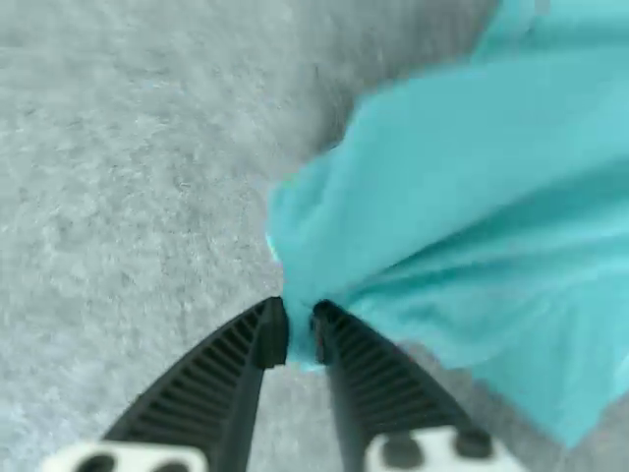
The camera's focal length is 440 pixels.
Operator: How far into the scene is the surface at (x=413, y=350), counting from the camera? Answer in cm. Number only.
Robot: 23.9
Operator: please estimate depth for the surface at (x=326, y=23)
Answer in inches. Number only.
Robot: 8.5
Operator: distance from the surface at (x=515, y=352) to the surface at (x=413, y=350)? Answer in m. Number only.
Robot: 0.050
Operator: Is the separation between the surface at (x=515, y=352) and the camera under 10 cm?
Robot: nope
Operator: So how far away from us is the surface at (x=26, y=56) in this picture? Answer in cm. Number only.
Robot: 22.4
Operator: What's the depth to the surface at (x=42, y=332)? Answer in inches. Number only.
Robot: 9.8
